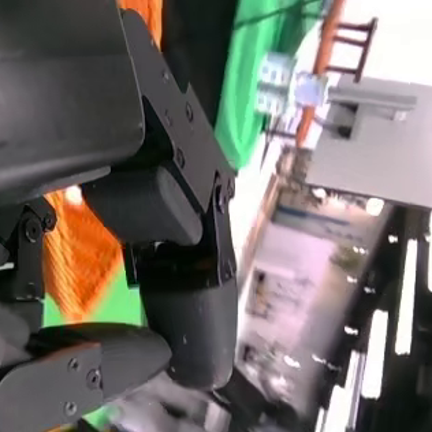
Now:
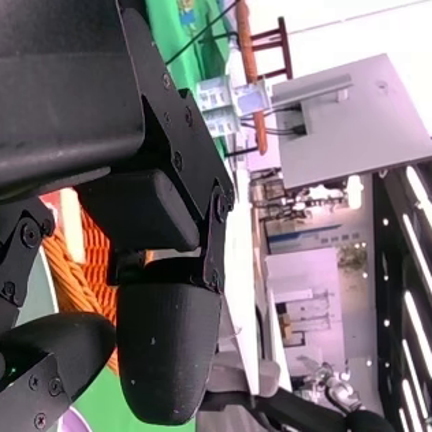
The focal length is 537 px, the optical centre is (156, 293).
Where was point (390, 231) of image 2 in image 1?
[391, 249]
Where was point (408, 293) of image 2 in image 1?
[380, 312]
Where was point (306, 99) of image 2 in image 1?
[365, 104]
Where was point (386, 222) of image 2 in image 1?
[392, 239]
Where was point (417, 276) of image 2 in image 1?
[394, 302]
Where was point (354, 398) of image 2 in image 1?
[282, 388]
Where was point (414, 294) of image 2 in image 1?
[388, 316]
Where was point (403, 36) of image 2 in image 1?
out of view
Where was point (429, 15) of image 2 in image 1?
out of view
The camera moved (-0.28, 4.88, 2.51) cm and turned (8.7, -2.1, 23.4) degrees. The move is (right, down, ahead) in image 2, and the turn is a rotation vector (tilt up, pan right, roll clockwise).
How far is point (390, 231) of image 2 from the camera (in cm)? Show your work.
In image 1: (391, 249)
Lens distortion: small
With the camera's turn undone = (391, 249) rotated by (-8.7, 2.1, -23.4) degrees = (390, 234)
Disparity in y = 234 - 231 = 3 px, too small to triangulate
Estimated depth: about 598.7 cm
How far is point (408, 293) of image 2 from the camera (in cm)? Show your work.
In image 1: (380, 312)
Lens distortion: small
With the camera's turn undone = (380, 312) rotated by (-8.7, 2.1, -23.4) degrees = (409, 296)
Disparity in y = 296 - 293 = 3 px, too small to triangulate
Estimated depth: about 609.5 cm
